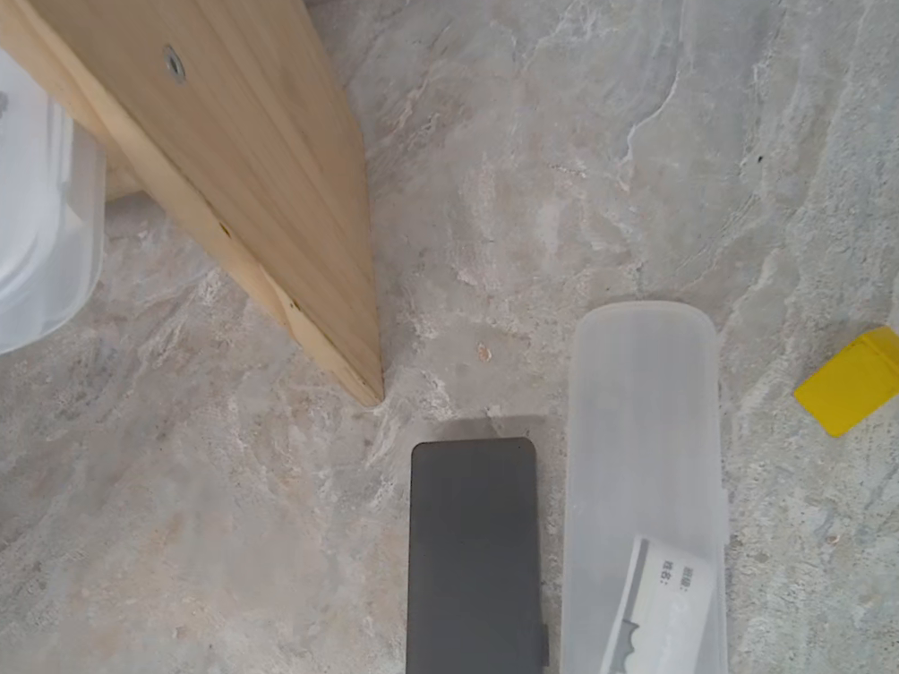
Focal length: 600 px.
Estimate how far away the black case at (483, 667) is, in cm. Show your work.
Actual size ≈ 6.9 cm
Edges: (406, 667), (543, 667)
Size in pixels = 543 - 406 = 137 px
Distance = focal length * actual size / size in pixels = 600 * 6.9 / 137 = 30.2 cm
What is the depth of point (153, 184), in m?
0.186
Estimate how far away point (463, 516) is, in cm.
32.1
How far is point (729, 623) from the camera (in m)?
0.296
